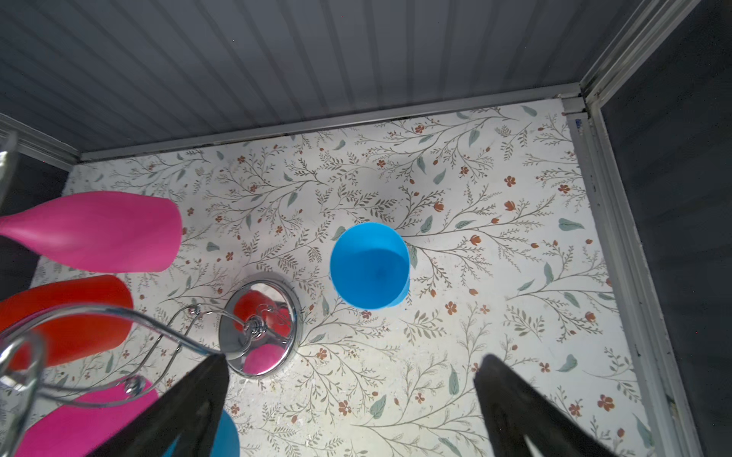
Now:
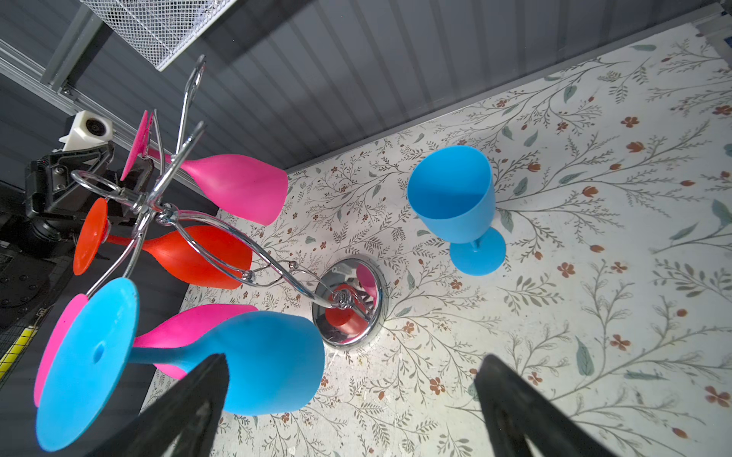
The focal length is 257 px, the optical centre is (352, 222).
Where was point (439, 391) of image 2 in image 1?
[346, 412]
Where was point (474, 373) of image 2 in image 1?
[375, 395]
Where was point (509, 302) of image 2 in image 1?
[407, 333]
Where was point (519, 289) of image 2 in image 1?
[416, 322]
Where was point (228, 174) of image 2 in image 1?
[89, 231]
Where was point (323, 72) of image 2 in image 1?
[224, 45]
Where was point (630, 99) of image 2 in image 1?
[513, 159]
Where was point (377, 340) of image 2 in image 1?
[291, 366]
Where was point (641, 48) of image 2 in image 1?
[527, 111]
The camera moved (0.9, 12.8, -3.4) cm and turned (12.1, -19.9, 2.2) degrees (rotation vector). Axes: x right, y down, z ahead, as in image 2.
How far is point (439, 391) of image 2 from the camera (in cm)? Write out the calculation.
Same point in image 1: (346, 412)
Lens distortion: small, but non-square pixels can throw off triangulation
Depth ≈ 32.3 cm
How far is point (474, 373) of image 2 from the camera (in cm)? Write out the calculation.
Same point in image 1: (375, 395)
Lens distortion: small, but non-square pixels can throw off triangulation
Depth ≈ 31.3 cm
